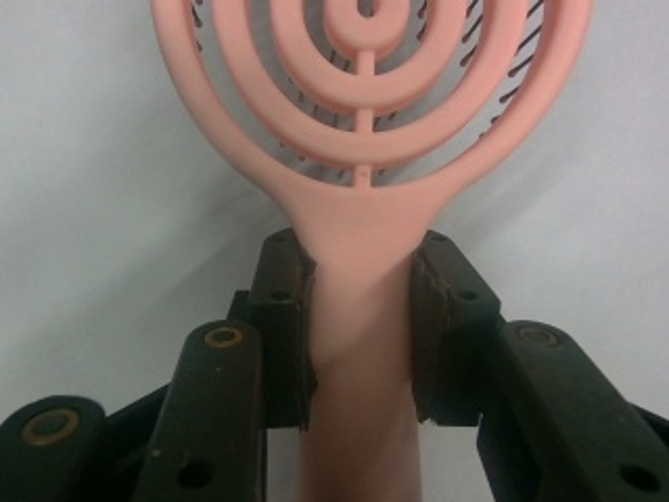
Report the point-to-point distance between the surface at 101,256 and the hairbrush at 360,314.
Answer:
About 8.0 cm
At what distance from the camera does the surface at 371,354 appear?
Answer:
About 8.2 cm
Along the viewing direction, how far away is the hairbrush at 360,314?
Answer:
About 8.1 cm
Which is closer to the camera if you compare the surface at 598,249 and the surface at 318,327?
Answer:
The surface at 318,327
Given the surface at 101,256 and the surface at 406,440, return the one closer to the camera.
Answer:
The surface at 406,440
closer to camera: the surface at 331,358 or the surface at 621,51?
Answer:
The surface at 331,358
